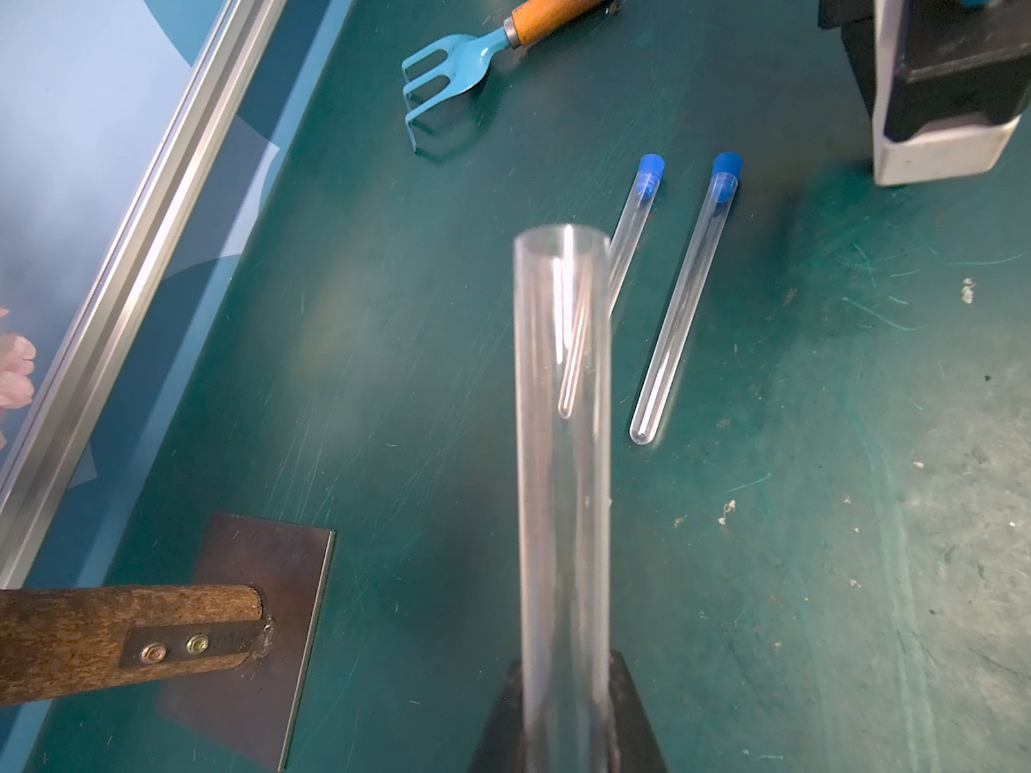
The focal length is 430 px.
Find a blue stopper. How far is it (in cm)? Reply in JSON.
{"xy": [653, 165], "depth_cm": 25.7}
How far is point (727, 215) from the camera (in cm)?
24.5
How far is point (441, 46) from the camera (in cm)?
35.3
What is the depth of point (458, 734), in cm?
23.1
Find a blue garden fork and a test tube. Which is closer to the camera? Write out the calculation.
Blue garden fork: pixel (463, 60), depth ≈ 33.8 cm
Test tube: pixel (725, 175), depth ≈ 23.9 cm
Compare the depths: 23.9 < 33.8
Answer: test tube
